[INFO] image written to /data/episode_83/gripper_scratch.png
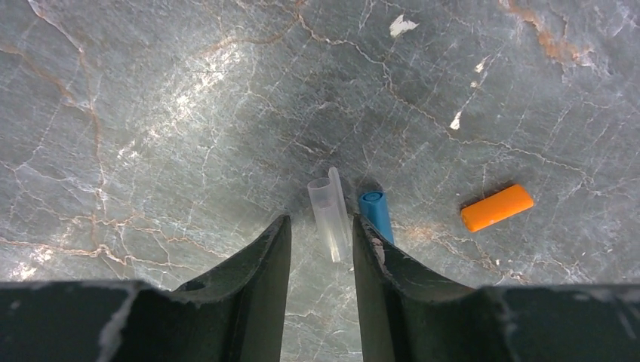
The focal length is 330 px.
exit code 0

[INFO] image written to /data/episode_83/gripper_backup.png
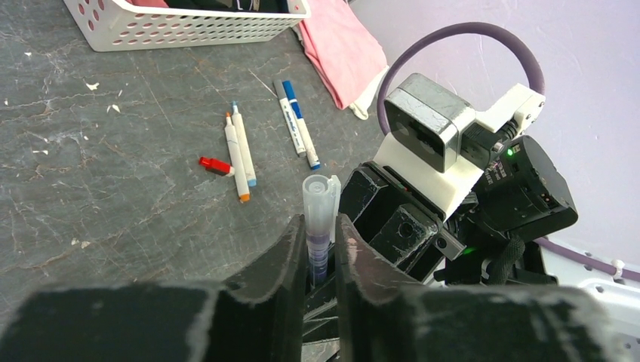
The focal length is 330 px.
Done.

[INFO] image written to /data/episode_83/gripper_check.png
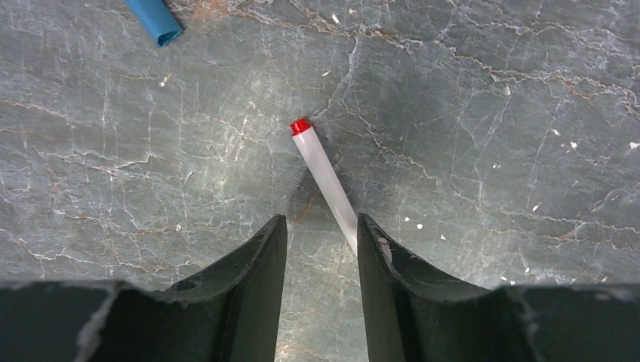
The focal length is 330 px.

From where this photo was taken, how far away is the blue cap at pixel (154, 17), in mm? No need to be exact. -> 127 millimeters
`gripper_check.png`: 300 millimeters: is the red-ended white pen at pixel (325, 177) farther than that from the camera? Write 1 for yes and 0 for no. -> 0
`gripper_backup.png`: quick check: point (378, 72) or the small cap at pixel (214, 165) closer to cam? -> The small cap at pixel (214, 165)
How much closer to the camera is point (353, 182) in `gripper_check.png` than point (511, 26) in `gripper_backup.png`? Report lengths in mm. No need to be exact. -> 490 millimeters
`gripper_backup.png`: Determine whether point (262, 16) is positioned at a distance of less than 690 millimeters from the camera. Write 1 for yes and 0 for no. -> 1
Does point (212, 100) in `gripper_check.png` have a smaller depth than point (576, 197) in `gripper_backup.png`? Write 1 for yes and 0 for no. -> 1
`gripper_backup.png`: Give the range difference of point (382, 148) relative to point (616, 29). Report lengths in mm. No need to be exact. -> -348 millimeters
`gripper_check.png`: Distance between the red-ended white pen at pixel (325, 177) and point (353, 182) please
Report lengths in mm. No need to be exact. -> 16 millimeters
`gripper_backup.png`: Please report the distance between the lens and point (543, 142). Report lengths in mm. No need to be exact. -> 628 millimeters
